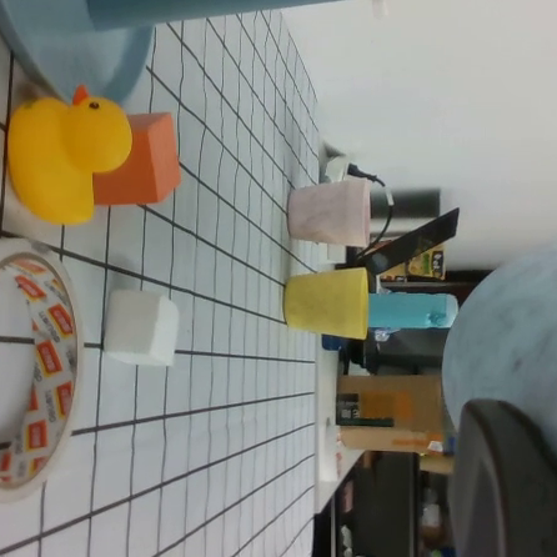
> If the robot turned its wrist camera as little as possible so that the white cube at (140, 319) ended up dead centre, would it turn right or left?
left
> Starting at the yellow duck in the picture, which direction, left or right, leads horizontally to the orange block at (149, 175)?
right
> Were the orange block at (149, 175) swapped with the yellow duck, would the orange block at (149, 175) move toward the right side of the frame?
no
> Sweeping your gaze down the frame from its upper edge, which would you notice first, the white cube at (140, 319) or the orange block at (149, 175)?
the orange block
